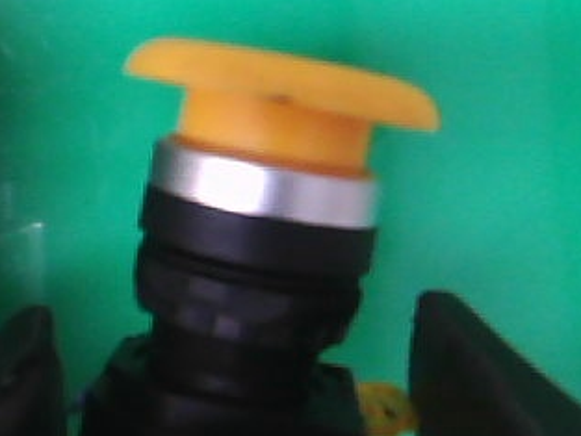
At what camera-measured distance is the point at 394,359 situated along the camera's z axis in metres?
0.181

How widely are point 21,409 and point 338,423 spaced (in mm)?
34

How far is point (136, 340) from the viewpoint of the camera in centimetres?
11.8

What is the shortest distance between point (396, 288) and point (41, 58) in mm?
80

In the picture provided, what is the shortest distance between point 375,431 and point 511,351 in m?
0.026

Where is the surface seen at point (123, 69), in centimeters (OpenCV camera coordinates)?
(-3.1, -2.8, 16.8)

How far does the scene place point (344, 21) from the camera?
6.99 inches

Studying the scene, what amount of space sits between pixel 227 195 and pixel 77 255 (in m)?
0.074

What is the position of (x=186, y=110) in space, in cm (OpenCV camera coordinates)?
(-1.2, -1.3, 10.8)

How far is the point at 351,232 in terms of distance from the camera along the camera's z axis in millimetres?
105

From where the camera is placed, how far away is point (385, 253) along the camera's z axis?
180mm

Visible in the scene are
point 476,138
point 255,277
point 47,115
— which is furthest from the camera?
point 476,138

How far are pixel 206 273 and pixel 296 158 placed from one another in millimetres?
16

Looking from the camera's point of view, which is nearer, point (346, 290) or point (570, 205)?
point (346, 290)

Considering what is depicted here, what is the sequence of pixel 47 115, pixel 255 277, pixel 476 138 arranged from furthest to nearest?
pixel 476 138, pixel 47 115, pixel 255 277

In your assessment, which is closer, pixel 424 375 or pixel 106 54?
pixel 424 375

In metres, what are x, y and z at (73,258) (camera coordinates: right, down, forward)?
(-0.040, 0.007, 0.166)

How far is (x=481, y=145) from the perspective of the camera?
7.27 inches

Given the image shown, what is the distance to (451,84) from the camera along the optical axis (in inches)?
7.20

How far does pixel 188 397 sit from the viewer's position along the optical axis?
10.0 centimetres

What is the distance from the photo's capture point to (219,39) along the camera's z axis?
17.2 centimetres

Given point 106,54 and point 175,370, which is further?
point 106,54

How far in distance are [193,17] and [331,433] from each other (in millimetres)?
94
